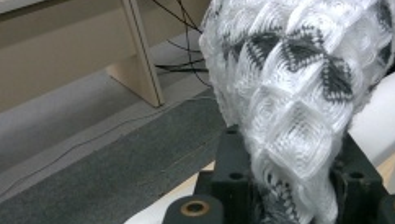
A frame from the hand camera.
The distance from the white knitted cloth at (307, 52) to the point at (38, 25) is one hundred fifty-two centimetres.
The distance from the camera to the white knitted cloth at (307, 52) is eight centimetres.
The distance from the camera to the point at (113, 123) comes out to one hundred eighty-nine centimetres.
